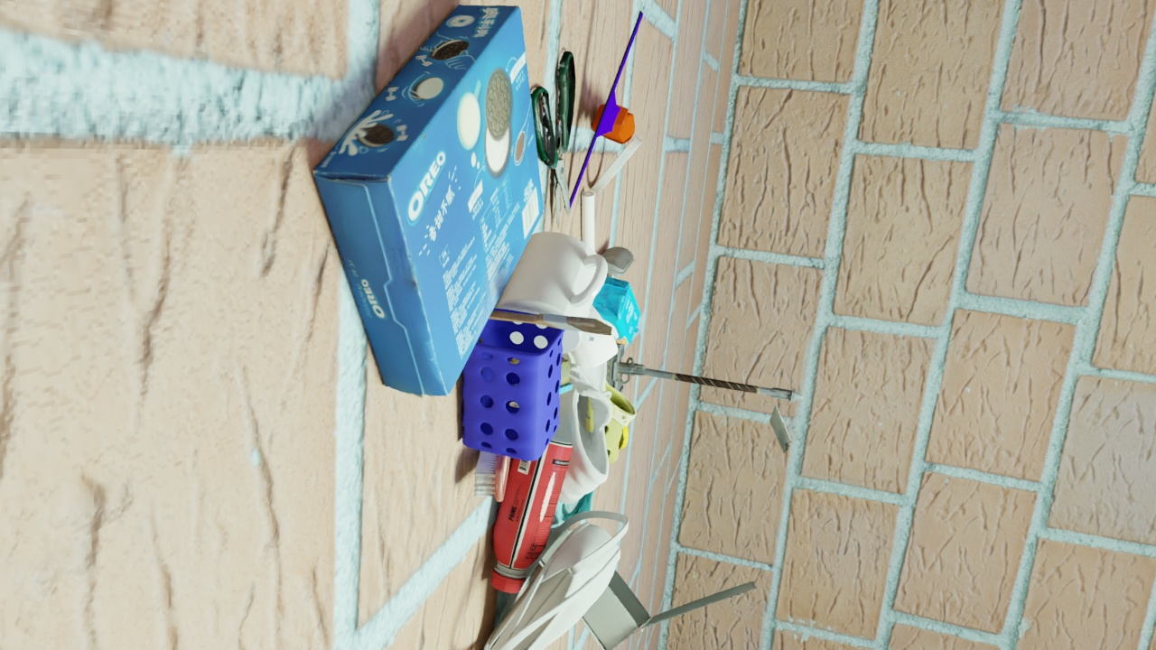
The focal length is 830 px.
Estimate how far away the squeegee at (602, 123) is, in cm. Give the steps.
Opposite edges: (642, 12), (569, 207)
Physical size parallel to the image plane ≈ 27.4 cm
Apparent size = √((642 - 569)² + (207 - 12)²) = 208 px
Depth = focal length × physical size / apparent size = 830 × 27.4 / 208 = 109.3 cm
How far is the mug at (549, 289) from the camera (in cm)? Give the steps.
Opposite edges: (510, 277), (616, 350)
Physical size parallel to the image plane ≈ 13.0 cm
Apparent size = √((616 - 510)² + (350 - 277)²) = 129 px
Depth = focal length × physical size / apparent size = 830 × 13.0 / 129 = 83.6 cm
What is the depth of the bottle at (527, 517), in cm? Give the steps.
Opposite edges: (554, 441), (512, 593)
Physical size parallel to the image plane ≈ 17.7 cm
Apparent size = √((554 - 512)² + (593 - 441)²) = 158 px
Depth = focal length × physical size / apparent size = 830 × 17.7 / 158 = 93.0 cm
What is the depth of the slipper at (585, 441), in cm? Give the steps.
Opposite edges: (580, 366), (576, 502)
Physical size parallel to the image plane ≈ 17.2 cm
Apparent size = √((580 - 576)² + (502 - 366)²) = 136 px
Depth = focal length × physical size / apparent size = 830 × 17.2 / 136 = 105.0 cm
